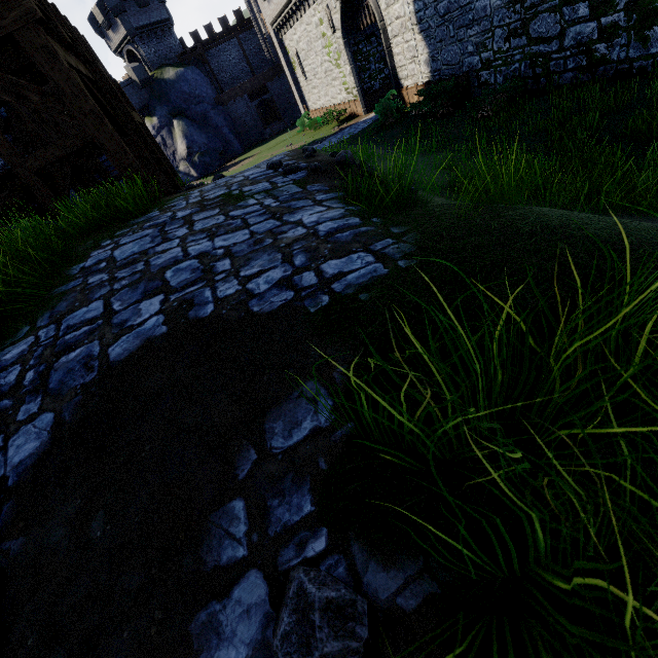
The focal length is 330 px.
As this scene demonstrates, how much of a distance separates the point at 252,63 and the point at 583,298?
54580 mm

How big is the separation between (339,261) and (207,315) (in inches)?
37.5

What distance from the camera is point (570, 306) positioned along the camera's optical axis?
1.44m

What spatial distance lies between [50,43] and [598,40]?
14.6 m

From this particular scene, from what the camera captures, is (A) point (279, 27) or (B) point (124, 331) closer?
(B) point (124, 331)

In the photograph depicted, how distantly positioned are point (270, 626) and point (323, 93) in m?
35.6

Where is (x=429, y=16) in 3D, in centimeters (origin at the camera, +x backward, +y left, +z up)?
(-1538, -469, 1459)

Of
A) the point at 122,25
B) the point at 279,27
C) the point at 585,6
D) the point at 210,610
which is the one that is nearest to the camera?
the point at 210,610

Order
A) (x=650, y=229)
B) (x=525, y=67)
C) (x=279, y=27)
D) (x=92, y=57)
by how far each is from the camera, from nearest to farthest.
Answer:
(x=650, y=229), (x=92, y=57), (x=525, y=67), (x=279, y=27)

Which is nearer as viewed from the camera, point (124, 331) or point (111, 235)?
point (124, 331)

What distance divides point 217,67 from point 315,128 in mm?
23328

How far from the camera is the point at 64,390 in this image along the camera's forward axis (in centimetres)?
212

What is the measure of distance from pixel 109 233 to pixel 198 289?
2.52 m

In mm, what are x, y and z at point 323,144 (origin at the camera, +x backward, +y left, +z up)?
(-22406, 385, 12569)

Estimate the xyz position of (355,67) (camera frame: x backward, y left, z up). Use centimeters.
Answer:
(-2277, -181, 1811)

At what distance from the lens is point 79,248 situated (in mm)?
3914

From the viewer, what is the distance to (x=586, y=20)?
1039cm

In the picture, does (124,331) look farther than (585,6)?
No

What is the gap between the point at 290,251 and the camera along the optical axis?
2.51m

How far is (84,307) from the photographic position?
272cm

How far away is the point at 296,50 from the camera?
29.1 meters

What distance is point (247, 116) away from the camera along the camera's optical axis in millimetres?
39156

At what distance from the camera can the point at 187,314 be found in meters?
2.24
